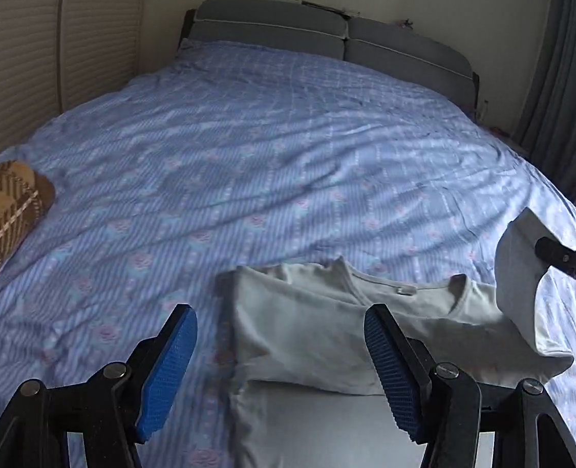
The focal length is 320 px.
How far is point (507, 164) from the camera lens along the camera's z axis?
3.106 ft

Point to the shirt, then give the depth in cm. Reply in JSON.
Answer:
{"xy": [309, 331], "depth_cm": 27.4}

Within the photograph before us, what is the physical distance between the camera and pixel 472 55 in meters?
1.715

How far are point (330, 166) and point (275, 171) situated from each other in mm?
105

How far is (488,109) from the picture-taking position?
6.357ft

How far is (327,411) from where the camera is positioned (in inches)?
8.65

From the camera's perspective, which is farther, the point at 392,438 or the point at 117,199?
the point at 117,199

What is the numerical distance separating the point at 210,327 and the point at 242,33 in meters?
1.710

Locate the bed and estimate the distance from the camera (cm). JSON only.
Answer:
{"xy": [284, 168], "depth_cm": 49.3}

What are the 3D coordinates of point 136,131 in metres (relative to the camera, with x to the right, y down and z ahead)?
(-0.286, -0.193, 0.527)

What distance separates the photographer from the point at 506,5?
1430mm

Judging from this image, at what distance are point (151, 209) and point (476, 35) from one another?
2.422 metres

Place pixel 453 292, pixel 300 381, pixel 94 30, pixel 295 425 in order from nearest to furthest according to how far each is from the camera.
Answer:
1. pixel 295 425
2. pixel 300 381
3. pixel 453 292
4. pixel 94 30

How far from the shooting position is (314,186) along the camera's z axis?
45.5cm

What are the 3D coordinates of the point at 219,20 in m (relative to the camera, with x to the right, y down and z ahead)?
(-0.384, -1.221, 1.474)

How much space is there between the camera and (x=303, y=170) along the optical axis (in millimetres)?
499

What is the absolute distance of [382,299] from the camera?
316mm

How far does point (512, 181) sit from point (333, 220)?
28.75 inches

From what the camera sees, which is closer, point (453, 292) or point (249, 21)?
point (453, 292)
